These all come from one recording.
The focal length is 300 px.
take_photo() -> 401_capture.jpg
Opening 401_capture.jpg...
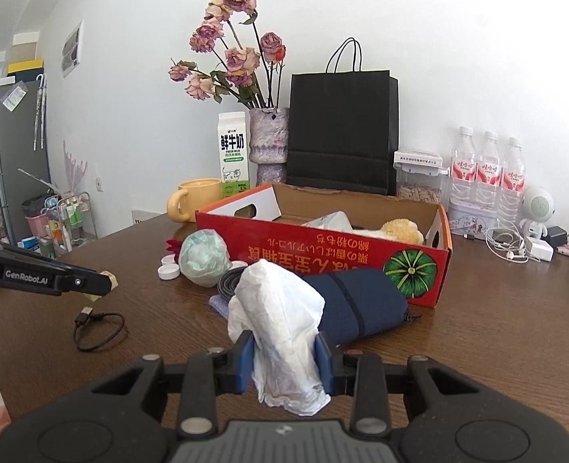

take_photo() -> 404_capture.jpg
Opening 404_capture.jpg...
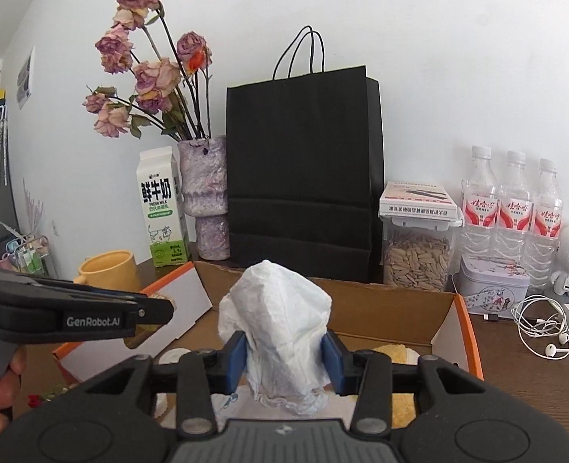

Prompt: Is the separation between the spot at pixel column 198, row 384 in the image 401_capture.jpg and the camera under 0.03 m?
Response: No.

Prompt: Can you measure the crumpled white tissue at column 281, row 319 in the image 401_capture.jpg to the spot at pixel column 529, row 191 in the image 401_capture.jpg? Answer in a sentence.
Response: The 3D distance between the crumpled white tissue at column 281, row 319 in the image 401_capture.jpg and the spot at pixel column 529, row 191 in the image 401_capture.jpg comes to 0.677 m.

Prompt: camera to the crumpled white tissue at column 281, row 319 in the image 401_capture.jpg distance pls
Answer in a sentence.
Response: From the look of it, the crumpled white tissue at column 281, row 319 in the image 401_capture.jpg is 0.121 m from the camera.

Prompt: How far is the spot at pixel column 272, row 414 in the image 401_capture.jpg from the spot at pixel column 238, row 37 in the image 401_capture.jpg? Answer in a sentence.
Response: Measured point to point, the spot at pixel column 272, row 414 in the image 401_capture.jpg and the spot at pixel column 238, row 37 in the image 401_capture.jpg are 0.986 m apart.

